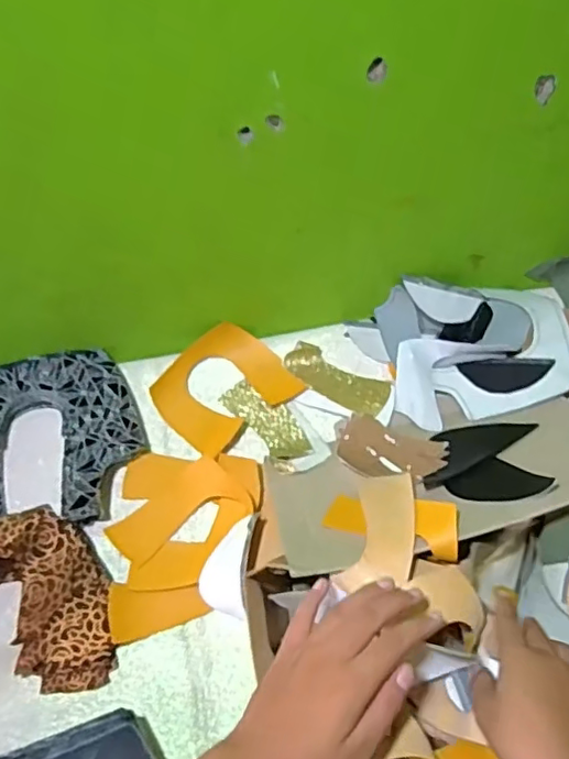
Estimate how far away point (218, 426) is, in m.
0.67
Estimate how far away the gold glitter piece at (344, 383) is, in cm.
68.0
